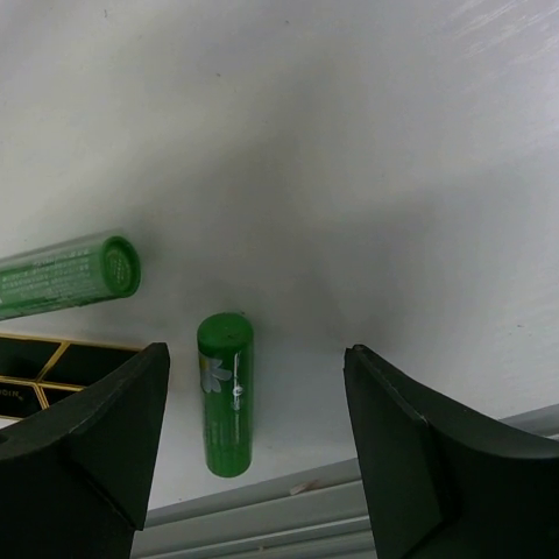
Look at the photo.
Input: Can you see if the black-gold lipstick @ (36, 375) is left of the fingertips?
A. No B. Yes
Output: B
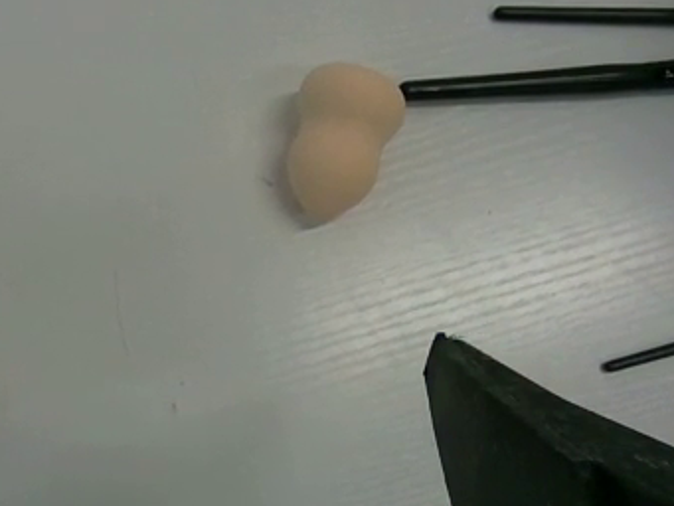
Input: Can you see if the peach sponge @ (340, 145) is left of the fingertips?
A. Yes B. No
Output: B
